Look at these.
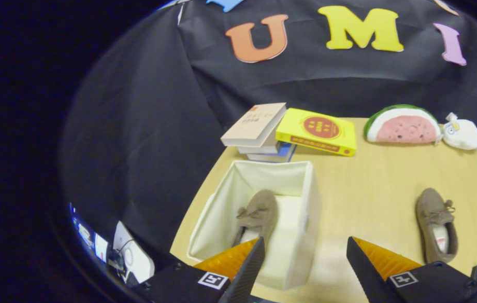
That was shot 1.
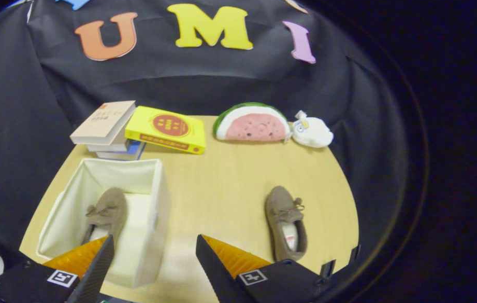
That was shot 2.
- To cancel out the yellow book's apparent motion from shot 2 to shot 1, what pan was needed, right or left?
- Right
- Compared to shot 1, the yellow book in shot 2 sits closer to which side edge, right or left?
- Left
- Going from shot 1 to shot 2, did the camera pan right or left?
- Right
